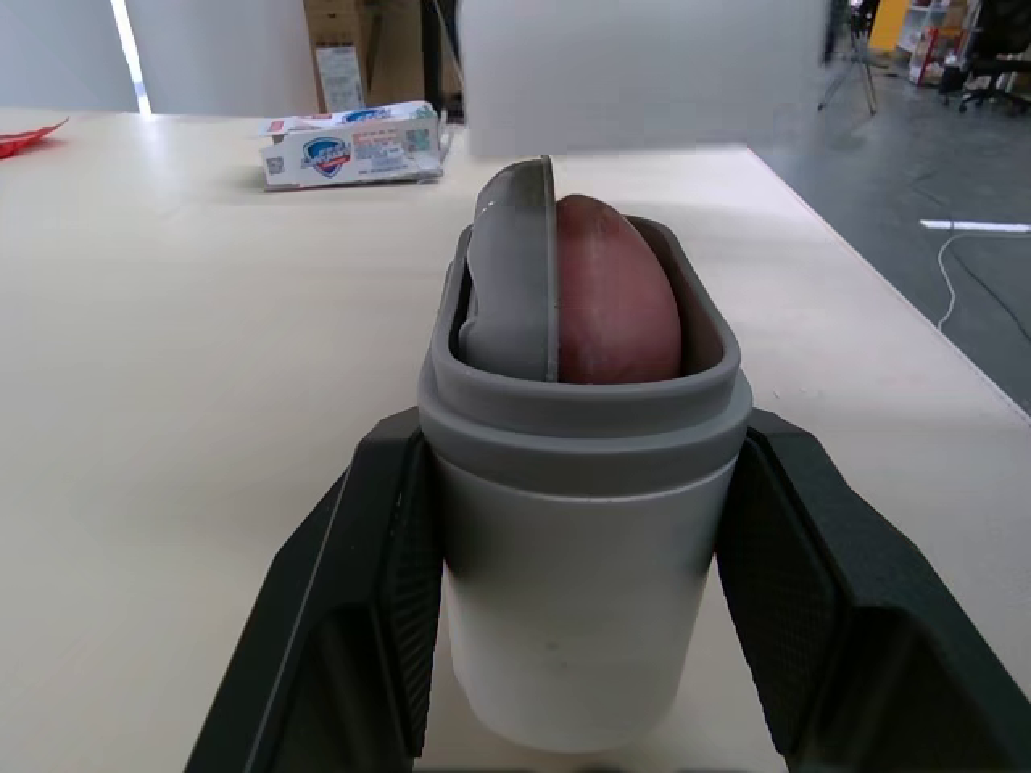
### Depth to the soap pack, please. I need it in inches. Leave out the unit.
15.3

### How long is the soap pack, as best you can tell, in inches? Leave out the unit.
4.2

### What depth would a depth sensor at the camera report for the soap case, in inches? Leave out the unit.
3.1

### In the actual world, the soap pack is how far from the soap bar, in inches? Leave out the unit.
14.2

